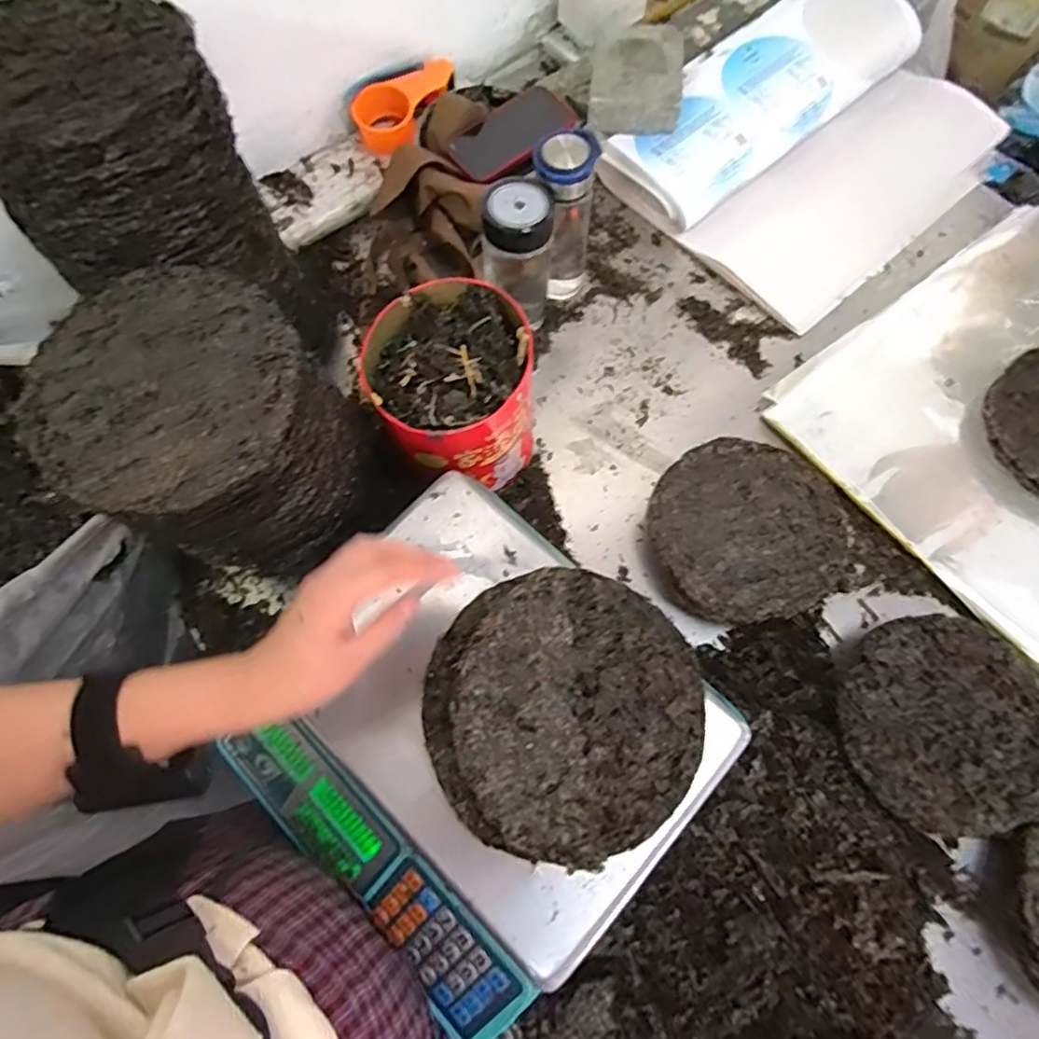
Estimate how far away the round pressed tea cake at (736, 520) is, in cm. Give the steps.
Endpoints: (642, 533), (856, 534)
Actual size ≈ 23.3 cm
Apparent size = √((856 − 642)² + (534 − 533)²) = 214 px
Focal length ≈ 620 px
Distance from the camera = focal length × actual size / apparent size = 620 × 23.3 / 214 = 67.5 cm
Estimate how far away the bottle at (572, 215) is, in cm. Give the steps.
Endpoints: (562, 130), (579, 292)
Actual size ≈ 19.4 cm
Apparent size = √((579 − 562)² + (292 − 130)²) = 163 px
Distance from the camera = focal length × actual size / apparent size = 620 × 19.4 / 163 = 73.8 cm
